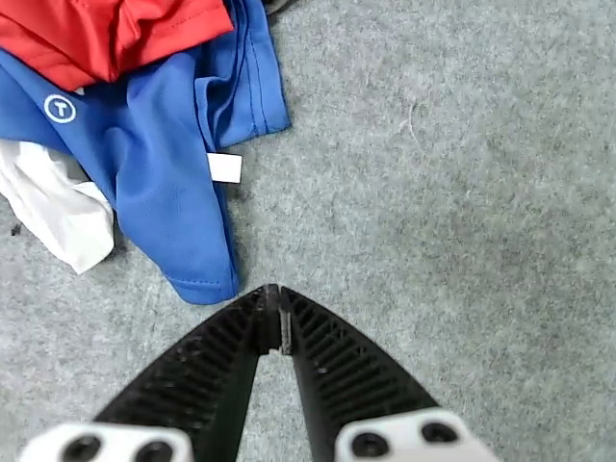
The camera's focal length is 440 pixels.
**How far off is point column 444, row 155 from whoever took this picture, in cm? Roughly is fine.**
Approximately 24 centimetres.

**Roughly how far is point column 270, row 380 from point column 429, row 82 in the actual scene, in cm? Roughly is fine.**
Approximately 18 centimetres.

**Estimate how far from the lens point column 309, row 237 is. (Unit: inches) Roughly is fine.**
Approximately 9 inches.

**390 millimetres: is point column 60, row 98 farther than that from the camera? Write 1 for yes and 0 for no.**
0

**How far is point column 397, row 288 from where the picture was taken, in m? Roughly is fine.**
Approximately 0.24 metres.

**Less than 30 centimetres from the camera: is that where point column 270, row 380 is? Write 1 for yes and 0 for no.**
1

